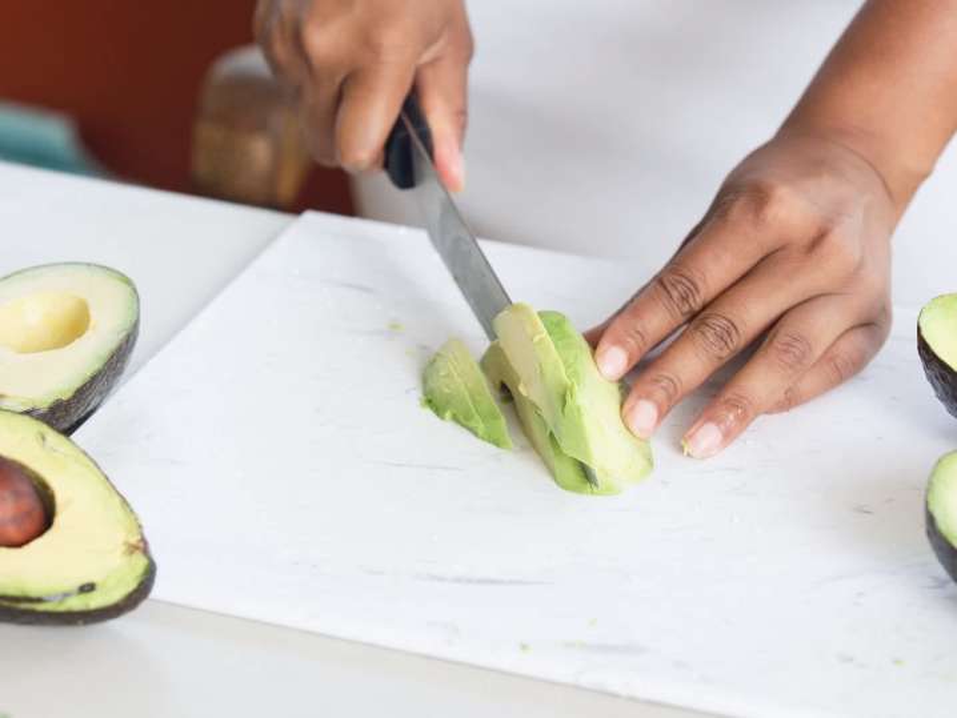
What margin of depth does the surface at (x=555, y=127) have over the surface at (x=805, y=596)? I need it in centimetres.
33.1
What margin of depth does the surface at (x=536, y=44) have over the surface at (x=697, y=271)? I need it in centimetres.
21.4
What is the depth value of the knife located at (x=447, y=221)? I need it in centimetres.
79.6
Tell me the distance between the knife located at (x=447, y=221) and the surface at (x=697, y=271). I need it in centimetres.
10.2
